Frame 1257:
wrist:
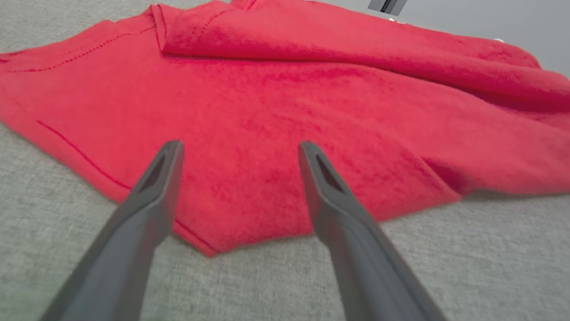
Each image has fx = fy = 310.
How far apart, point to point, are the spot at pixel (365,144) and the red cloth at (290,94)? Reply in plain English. I'd say 0.049 m.
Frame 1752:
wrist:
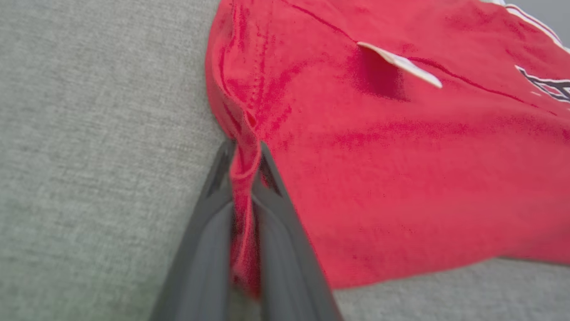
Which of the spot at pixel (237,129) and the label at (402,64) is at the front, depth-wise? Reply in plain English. The spot at pixel (237,129) is closer.
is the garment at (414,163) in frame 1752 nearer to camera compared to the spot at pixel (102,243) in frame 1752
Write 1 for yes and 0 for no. 0
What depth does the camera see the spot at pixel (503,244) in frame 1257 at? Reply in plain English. It's roughly 0.153 m from the lens.
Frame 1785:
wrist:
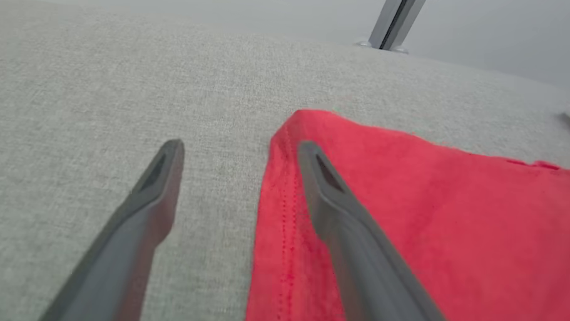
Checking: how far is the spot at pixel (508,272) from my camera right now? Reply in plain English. Around 0.151 m.
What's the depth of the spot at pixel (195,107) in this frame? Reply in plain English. It's roughly 0.193 m from the lens.
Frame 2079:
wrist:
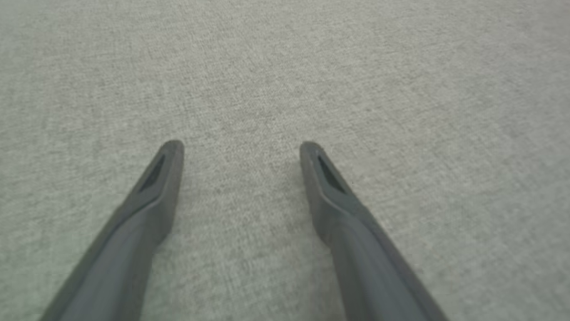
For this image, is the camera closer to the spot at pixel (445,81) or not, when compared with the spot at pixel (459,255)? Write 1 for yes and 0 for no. 0
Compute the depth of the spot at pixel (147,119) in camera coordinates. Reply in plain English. I'd estimate 0.119 m.
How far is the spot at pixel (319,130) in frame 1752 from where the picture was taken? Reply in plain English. It's 0.122 m away.
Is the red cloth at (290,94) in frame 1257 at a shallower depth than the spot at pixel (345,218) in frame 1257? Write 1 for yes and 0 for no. 0
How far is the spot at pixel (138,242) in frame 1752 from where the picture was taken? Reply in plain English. Roughly 0.081 m from the viewpoint.
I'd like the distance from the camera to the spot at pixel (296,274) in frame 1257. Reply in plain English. Depth: 0.118 m.
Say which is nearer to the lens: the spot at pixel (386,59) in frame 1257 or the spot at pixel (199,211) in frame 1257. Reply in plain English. The spot at pixel (199,211) in frame 1257 is closer.
